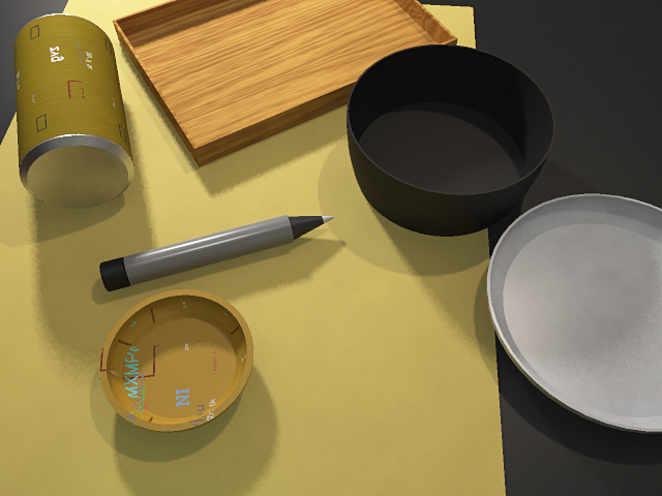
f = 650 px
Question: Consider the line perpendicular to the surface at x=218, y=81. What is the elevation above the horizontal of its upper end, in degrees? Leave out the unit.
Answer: 90

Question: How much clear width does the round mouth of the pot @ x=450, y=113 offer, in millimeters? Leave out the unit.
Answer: 126

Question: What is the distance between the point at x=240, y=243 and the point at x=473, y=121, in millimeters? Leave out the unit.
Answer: 192

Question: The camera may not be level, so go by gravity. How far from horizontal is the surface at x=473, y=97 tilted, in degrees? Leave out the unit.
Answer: 79

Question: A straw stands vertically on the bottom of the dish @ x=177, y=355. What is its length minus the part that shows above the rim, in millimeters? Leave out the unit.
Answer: 14

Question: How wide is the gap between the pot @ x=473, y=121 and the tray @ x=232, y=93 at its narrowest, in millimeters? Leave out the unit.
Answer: 22

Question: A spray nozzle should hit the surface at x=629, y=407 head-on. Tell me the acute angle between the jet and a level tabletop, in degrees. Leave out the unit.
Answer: 90

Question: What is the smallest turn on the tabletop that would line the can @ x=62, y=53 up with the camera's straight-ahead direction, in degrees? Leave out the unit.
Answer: 17

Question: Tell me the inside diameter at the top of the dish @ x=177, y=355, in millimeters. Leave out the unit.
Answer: 75

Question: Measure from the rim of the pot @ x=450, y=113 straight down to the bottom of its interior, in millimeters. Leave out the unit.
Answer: 47

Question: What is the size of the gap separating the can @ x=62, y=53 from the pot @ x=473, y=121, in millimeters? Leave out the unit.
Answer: 135

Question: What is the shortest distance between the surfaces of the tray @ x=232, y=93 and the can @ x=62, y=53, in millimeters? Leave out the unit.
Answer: 15

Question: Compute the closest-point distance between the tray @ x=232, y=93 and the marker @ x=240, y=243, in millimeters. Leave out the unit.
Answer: 66

